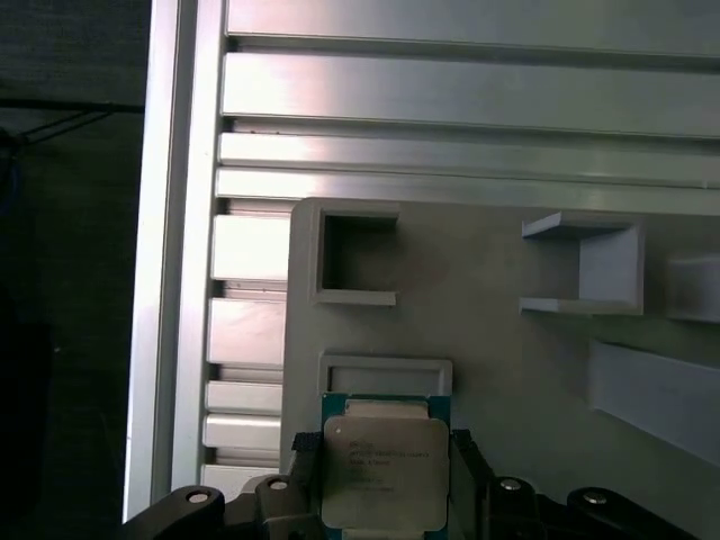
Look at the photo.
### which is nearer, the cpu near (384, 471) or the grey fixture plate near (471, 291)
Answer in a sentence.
Out of the cpu near (384, 471) and the grey fixture plate near (471, 291), closest to the camera is the cpu.

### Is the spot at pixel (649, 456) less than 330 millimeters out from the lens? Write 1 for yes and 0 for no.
1

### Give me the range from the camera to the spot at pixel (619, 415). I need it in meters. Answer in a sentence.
The depth of the spot at pixel (619, 415) is 0.186 meters.

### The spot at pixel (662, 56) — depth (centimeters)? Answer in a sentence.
In camera coordinates, the spot at pixel (662, 56) has a depth of 21.7 centimeters.

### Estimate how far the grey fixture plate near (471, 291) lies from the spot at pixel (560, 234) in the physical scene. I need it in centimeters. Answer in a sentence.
As the crow flies, the spot at pixel (560, 234) to the grey fixture plate near (471, 291) is 4.5 centimeters.

